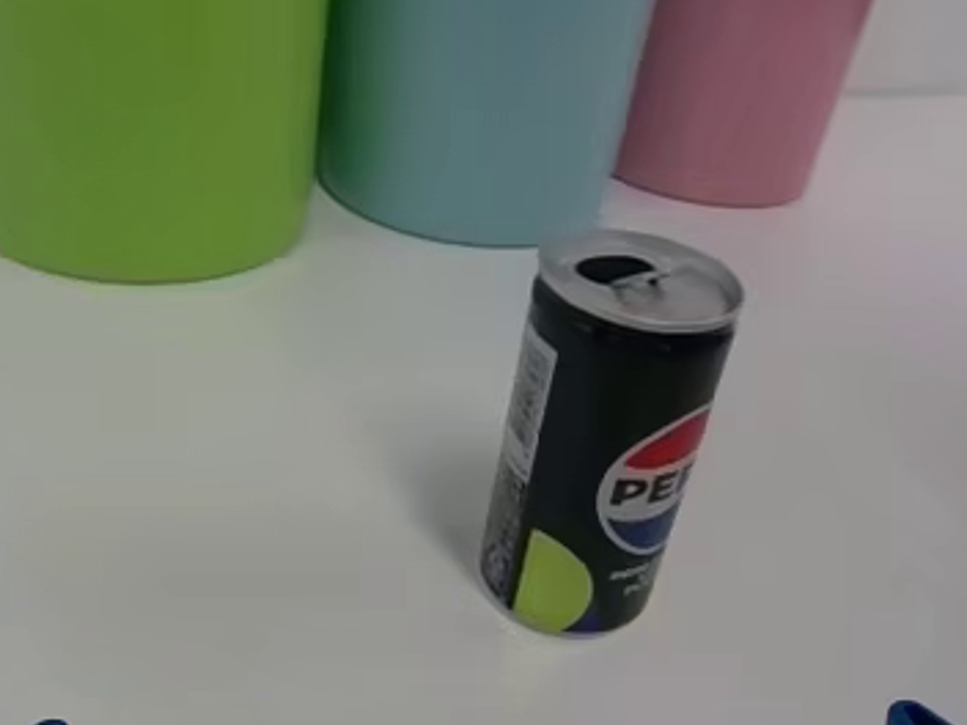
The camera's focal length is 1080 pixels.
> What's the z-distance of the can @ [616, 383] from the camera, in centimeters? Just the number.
25.9
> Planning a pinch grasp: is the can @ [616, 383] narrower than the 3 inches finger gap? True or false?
true
